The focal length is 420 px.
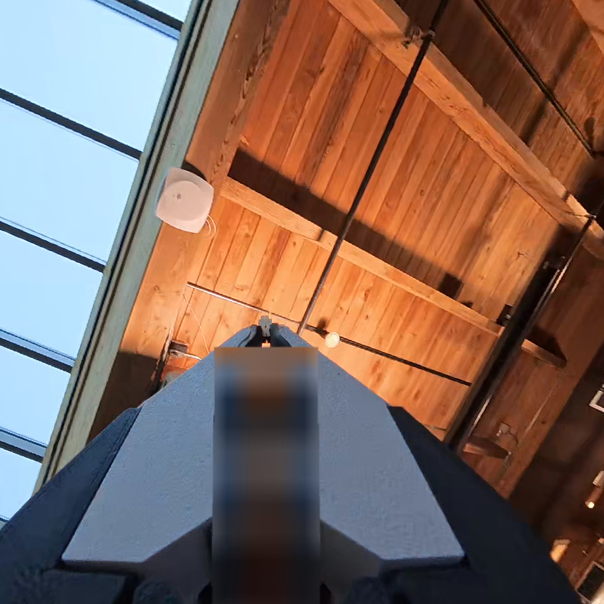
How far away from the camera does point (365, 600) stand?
0.175 ft

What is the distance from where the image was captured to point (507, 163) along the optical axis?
3.79m

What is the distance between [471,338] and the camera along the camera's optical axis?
4.31 m

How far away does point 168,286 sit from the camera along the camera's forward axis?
2.21 meters

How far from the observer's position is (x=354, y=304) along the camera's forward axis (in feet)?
11.55

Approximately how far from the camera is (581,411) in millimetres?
4791

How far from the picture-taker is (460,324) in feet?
13.73

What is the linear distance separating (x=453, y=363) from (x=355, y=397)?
450.0cm

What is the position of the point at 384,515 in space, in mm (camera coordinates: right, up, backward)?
(14, -37, -67)

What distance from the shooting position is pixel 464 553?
0.204ft

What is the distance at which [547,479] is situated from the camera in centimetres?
486.1

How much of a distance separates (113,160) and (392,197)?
207.9cm

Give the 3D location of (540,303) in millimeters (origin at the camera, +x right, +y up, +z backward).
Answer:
(2146, -73, -4004)

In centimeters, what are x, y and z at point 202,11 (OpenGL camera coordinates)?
(-52.9, 146.0, -236.7)
